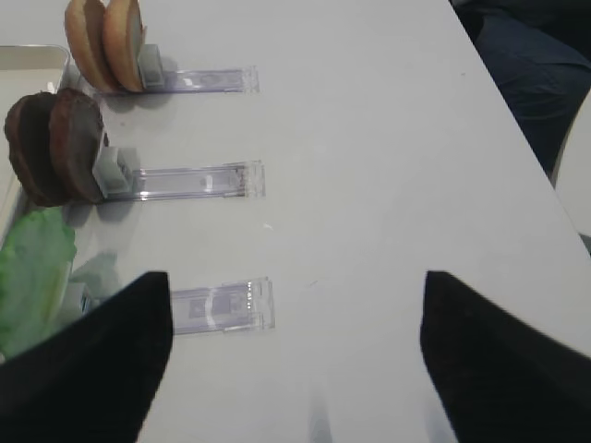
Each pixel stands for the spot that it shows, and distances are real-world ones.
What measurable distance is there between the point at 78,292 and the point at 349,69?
0.371 meters

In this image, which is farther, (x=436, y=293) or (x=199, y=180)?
(x=199, y=180)

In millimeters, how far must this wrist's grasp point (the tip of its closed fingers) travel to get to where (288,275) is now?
239

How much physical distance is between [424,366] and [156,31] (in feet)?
1.583

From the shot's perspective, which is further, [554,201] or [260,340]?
[554,201]

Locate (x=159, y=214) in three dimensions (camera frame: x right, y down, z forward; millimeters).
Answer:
(-121, 6, 393)

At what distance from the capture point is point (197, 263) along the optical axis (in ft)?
1.193

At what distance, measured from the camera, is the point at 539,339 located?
0.084 meters

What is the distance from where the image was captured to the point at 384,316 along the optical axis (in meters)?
0.340

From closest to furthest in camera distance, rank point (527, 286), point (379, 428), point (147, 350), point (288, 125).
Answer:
point (147, 350) < point (379, 428) < point (527, 286) < point (288, 125)

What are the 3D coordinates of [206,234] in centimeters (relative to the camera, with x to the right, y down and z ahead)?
(-7.8, 2.3, 38.0)

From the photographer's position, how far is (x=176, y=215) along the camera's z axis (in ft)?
1.287

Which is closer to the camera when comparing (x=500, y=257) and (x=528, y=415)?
(x=528, y=415)

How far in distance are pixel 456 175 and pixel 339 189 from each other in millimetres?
113

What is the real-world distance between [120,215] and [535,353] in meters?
0.369

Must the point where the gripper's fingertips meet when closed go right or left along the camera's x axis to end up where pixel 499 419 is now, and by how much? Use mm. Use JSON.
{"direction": "right", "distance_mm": 37}

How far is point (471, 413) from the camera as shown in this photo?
0.094 m

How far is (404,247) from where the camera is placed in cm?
37.7

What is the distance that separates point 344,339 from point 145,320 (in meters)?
0.247

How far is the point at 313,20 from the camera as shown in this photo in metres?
0.584

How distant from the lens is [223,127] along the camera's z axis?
0.459 m

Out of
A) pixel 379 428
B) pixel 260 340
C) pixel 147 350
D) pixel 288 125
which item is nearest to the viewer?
pixel 147 350

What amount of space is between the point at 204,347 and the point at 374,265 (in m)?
0.146

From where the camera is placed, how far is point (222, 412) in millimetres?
297

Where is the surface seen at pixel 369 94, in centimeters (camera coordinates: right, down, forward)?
(7.9, -12.4, 49.6)

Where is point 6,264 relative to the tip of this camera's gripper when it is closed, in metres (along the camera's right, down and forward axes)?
(-0.154, 0.005, 0.119)

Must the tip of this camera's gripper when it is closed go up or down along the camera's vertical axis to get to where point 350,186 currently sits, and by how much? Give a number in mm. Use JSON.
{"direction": "up", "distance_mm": 44}
